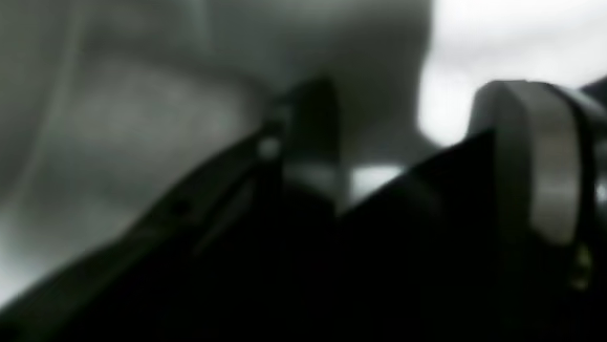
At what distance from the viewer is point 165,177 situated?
151 millimetres

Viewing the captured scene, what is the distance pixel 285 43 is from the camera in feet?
0.465

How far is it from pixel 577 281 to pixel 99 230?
0.115 m

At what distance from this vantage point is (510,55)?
5.06 inches

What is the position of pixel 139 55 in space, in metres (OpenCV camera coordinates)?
(-0.038, -0.028, 0.150)

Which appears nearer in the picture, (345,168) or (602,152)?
(602,152)

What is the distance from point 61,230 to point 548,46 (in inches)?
4.97

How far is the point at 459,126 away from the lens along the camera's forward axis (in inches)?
4.88

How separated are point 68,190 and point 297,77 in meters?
0.063

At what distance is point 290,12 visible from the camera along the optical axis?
14.1 centimetres

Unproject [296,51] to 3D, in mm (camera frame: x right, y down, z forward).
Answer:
(-1, -29, 141)

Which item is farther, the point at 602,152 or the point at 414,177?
the point at 414,177

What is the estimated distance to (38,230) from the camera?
0.157 meters

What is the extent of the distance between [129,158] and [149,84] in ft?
0.062

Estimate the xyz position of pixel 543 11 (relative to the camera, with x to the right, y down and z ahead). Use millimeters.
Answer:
(57, -38, 126)

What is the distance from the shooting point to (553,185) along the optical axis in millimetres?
79

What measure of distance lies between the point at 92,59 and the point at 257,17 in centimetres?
4.2

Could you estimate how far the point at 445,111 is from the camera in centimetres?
12.6

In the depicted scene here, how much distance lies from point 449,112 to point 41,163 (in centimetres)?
10.1

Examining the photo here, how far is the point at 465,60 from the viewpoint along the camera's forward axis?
130mm
